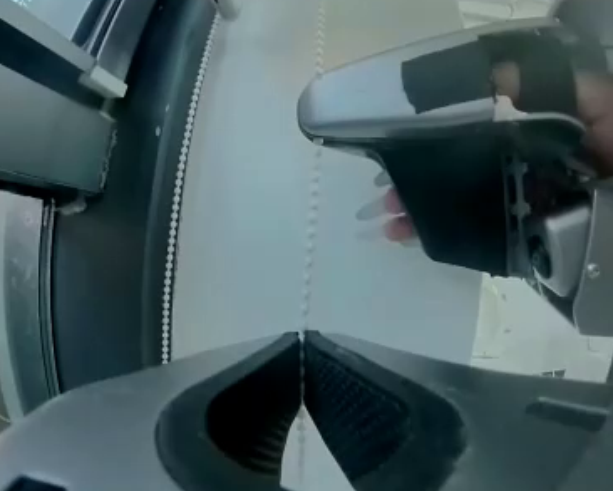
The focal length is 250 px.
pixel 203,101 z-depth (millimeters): 185
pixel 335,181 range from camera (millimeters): 172
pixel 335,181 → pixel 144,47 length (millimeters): 203
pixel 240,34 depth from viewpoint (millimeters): 178
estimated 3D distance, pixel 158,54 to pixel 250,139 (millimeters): 111
